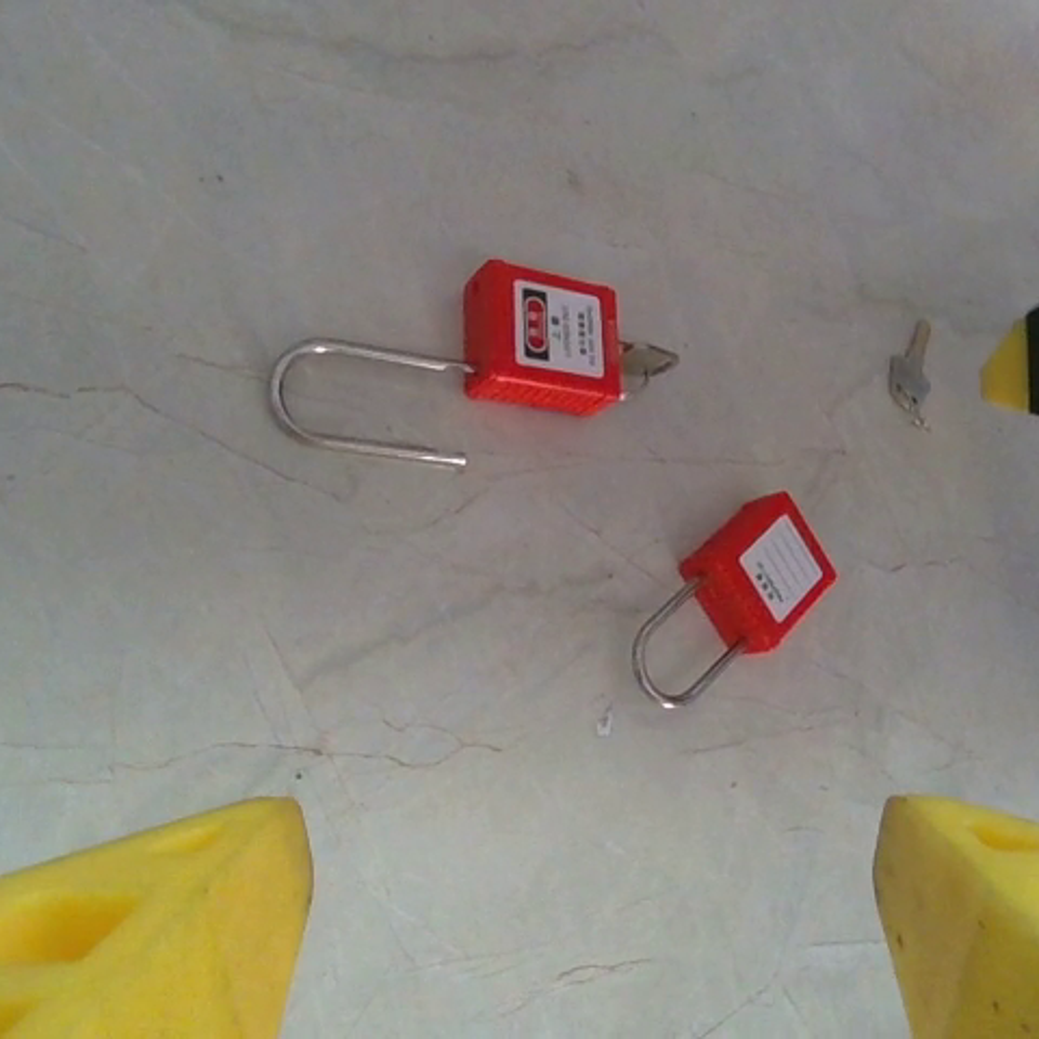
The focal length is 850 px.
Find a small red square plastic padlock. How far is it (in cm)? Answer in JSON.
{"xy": [758, 574], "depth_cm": 28.4}
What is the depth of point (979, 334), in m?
0.42
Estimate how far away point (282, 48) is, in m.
0.25
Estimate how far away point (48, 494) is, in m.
0.20
